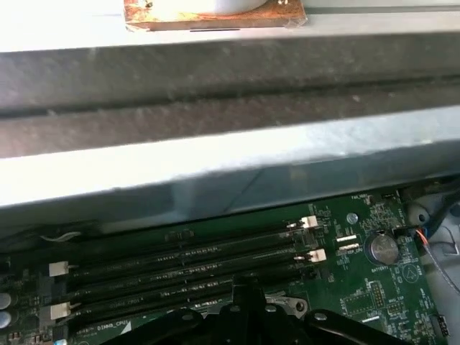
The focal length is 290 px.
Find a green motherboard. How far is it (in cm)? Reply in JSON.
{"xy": [104, 287], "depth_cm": 16.0}
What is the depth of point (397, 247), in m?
0.19
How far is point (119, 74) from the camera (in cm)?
3.5
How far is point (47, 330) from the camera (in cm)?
15.2
